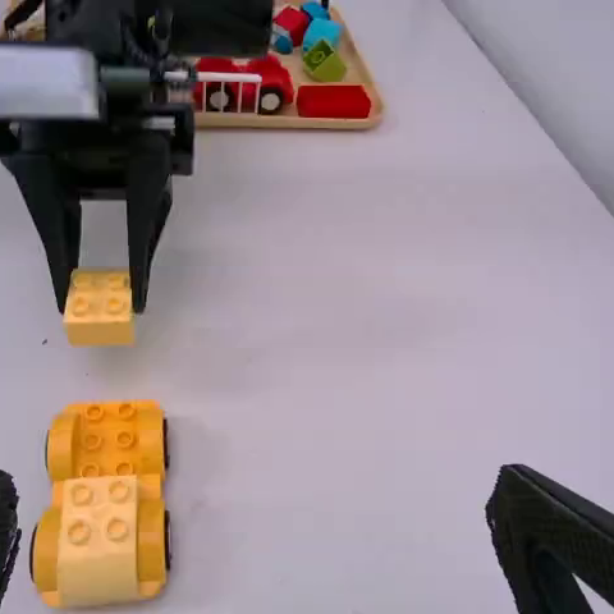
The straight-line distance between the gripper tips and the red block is 441 mm.
